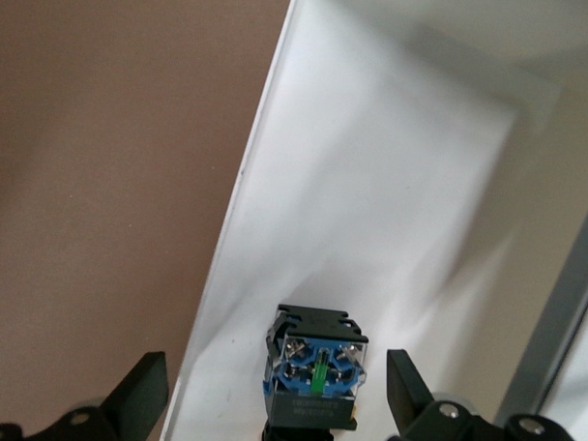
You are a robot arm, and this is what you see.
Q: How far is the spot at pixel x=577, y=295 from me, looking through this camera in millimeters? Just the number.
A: 105
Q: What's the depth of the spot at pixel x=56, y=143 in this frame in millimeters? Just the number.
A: 329
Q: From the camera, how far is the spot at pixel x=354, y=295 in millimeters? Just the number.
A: 167
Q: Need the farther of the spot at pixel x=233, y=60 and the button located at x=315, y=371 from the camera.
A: spot at pixel x=233, y=60
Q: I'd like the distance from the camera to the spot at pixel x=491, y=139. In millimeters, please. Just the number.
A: 160
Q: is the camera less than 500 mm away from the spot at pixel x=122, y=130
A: Yes.
